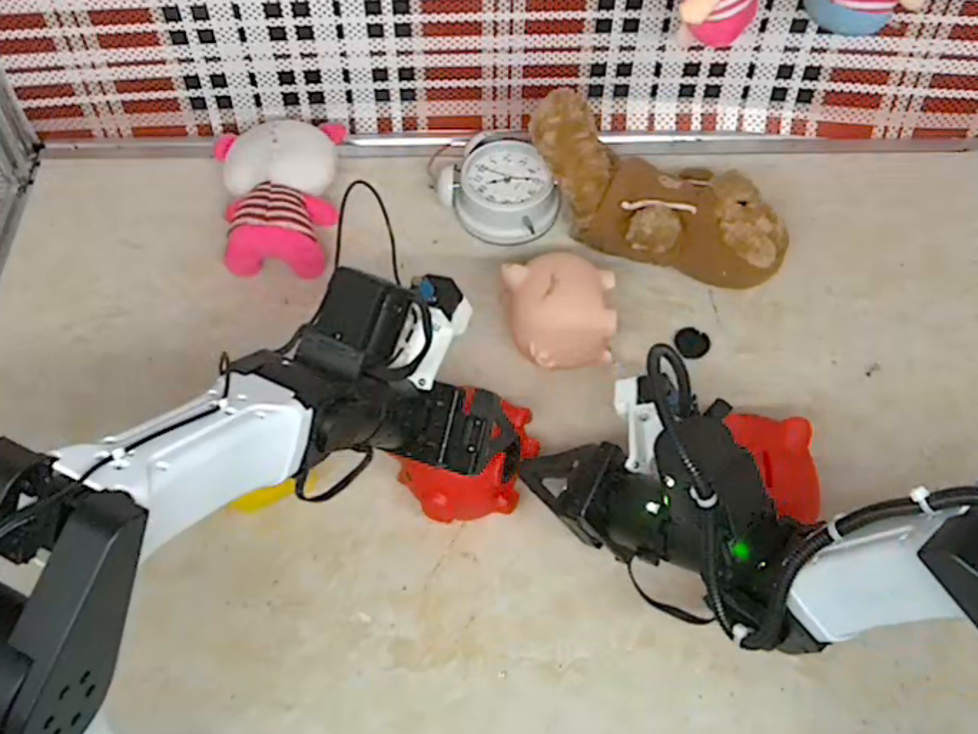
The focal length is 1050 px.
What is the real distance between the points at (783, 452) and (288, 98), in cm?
70.7
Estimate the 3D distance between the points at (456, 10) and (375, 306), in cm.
51.4
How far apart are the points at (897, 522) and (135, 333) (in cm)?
75.9
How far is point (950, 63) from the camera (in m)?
1.206
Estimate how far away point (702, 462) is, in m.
0.721
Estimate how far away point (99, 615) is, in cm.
47.0
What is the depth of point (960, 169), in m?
1.242
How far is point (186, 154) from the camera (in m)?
1.281
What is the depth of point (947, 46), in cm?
118.4
